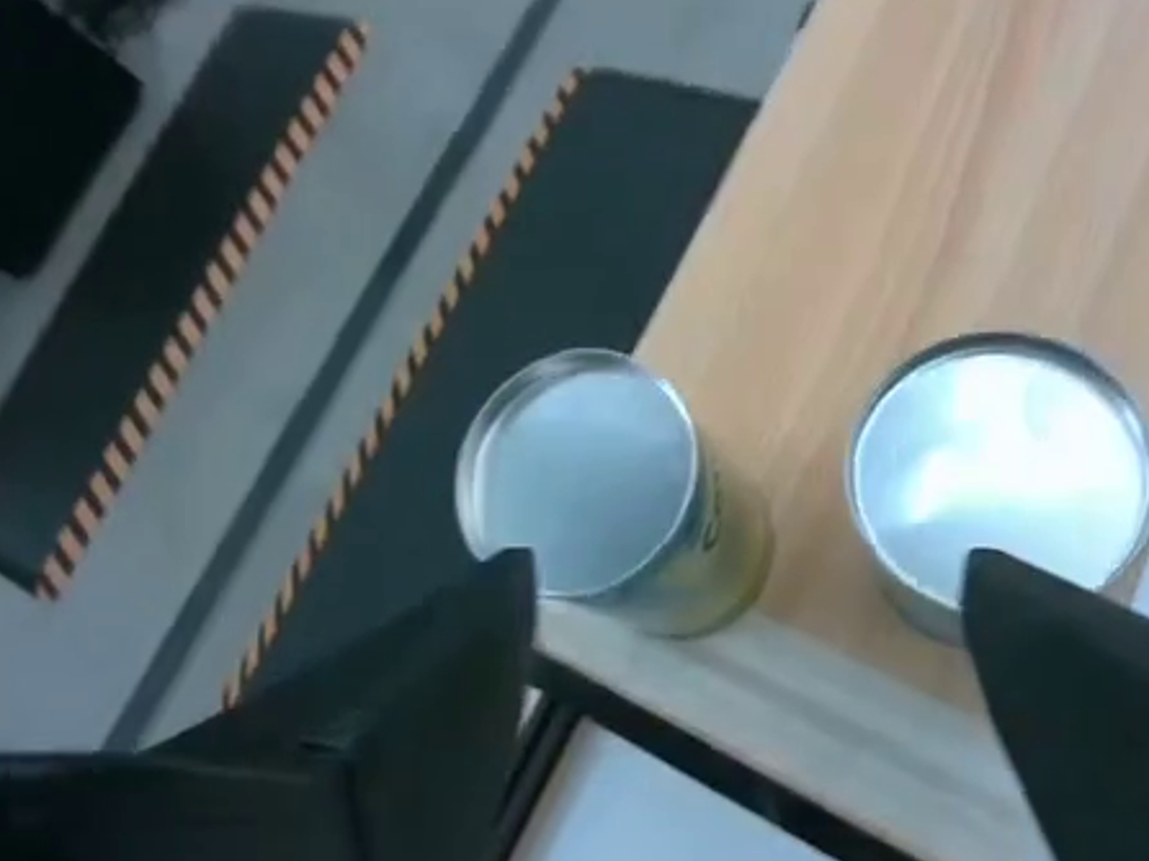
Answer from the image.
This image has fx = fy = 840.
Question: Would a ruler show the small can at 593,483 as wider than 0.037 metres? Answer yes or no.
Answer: Yes.

